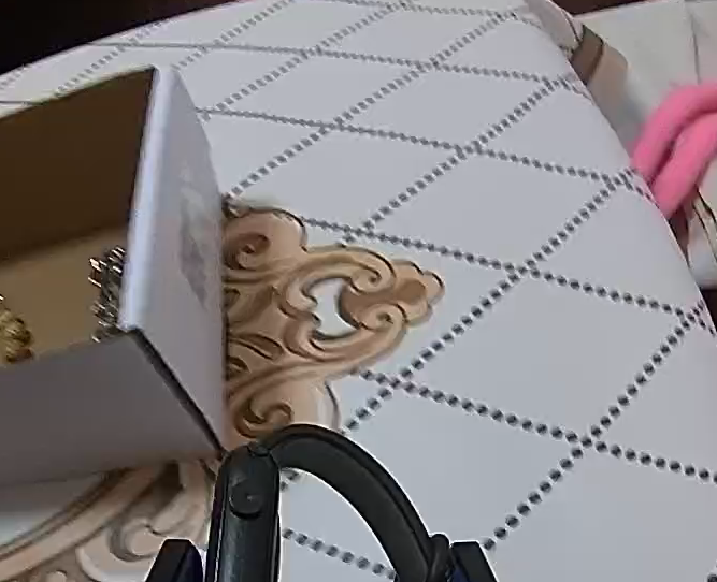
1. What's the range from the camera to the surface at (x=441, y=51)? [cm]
About 31.7 centimetres
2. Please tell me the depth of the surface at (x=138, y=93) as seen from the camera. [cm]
About 22.3 centimetres
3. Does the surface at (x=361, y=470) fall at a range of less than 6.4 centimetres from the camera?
No
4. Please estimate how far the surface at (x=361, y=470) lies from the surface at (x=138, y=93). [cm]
About 17.2 centimetres
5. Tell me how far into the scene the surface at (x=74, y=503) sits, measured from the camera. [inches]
About 7.7 inches
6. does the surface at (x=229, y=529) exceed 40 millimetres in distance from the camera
Yes
